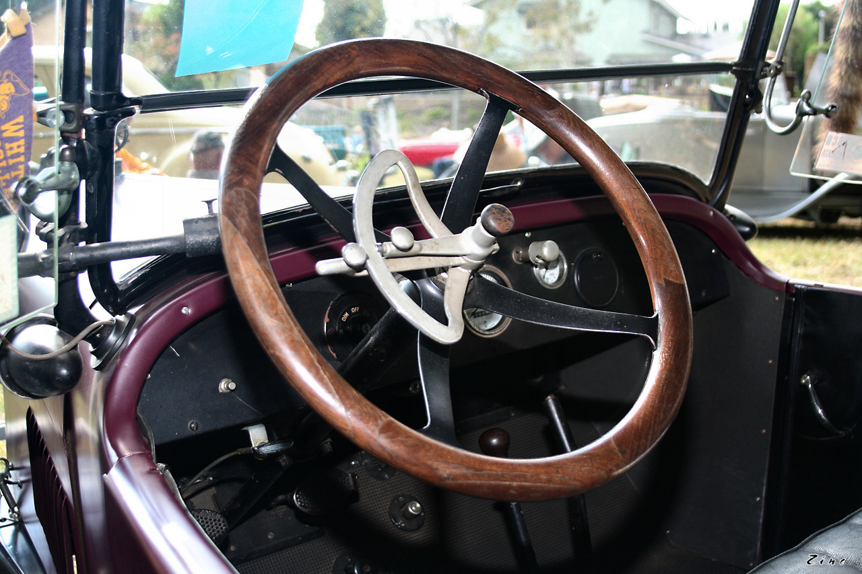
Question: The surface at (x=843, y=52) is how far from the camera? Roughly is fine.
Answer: 143 cm

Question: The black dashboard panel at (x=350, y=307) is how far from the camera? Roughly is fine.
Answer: 116 cm

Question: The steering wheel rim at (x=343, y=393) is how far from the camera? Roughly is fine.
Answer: 83 cm

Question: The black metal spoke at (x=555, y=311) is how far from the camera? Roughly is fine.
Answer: 98 cm

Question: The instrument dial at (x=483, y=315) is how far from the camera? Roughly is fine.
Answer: 125 cm

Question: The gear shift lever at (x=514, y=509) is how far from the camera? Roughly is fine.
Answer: 139 cm

